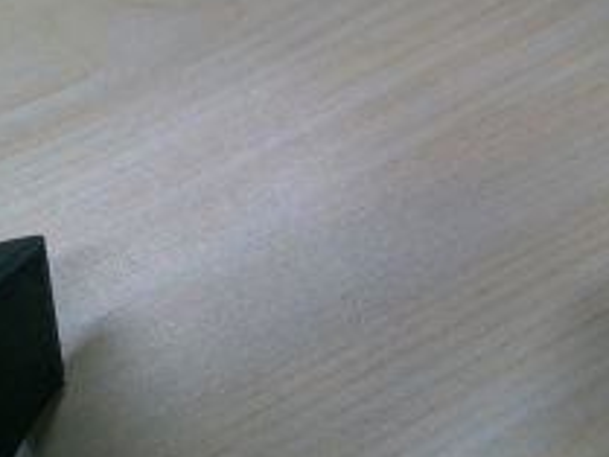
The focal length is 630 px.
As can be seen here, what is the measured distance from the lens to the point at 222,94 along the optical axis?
13.5 centimetres

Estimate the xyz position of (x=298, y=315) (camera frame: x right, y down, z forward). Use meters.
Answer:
(-0.001, 0.016, 0.114)

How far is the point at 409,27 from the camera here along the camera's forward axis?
144mm

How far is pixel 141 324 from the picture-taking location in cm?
11.3

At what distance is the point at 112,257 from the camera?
118mm

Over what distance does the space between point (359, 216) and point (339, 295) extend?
1.7 cm

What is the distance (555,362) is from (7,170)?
0.110 m

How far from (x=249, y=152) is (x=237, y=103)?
0.013m

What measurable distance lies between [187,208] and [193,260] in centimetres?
1.1

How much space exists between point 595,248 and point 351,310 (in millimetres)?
49

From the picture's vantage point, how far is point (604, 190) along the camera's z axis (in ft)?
0.416

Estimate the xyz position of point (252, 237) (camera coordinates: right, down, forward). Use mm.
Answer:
(-10, 2, 121)

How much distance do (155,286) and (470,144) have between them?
6.9 centimetres

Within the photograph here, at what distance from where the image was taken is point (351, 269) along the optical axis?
118 millimetres

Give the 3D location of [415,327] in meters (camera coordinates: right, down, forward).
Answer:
(0.020, 0.018, 0.114)

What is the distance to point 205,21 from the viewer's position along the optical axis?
0.144 metres

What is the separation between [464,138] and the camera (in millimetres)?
131

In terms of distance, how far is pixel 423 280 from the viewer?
0.117 meters
